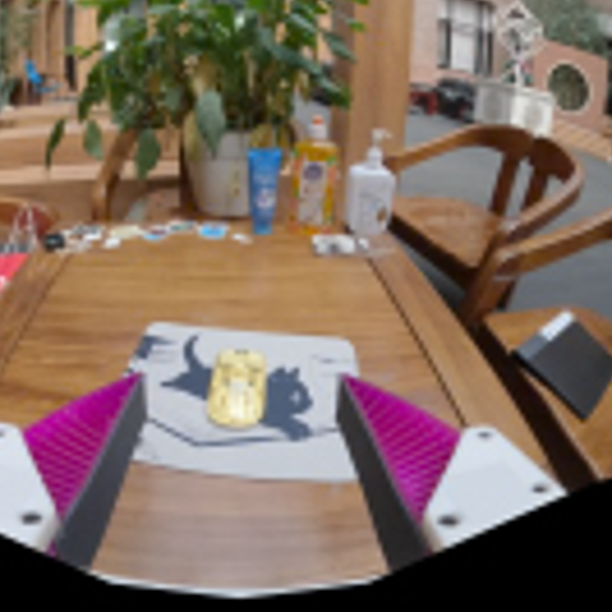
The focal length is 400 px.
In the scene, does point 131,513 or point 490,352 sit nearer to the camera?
point 131,513

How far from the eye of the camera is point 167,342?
463 millimetres

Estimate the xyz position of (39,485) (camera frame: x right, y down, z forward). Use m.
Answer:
(-0.060, 0.047, 0.074)

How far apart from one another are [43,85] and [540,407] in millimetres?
7261

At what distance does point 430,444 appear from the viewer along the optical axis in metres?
0.114

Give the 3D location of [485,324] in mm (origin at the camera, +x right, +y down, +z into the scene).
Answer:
(404, 55, 840)

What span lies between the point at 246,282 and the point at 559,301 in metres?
1.787

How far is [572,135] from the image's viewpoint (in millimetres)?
5200

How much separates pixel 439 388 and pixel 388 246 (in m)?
0.353

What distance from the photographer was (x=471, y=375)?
0.467m

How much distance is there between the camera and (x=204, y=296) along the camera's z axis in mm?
551

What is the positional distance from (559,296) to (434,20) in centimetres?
654.2

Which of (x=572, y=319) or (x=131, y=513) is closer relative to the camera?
(x=131, y=513)

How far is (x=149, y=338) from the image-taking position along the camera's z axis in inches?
18.23

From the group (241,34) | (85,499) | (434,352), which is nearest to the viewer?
(85,499)

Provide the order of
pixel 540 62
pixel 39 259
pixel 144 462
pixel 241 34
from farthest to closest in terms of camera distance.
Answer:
pixel 540 62 → pixel 241 34 → pixel 39 259 → pixel 144 462

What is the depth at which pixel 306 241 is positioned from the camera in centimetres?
72.8

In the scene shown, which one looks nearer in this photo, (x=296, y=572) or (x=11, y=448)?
(x=11, y=448)

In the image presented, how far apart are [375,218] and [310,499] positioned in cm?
55.6

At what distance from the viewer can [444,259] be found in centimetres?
113.8

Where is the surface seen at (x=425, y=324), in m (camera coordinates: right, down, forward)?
(0.167, 0.030, 0.546)

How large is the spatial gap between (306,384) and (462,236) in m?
0.969

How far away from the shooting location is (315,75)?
0.858m
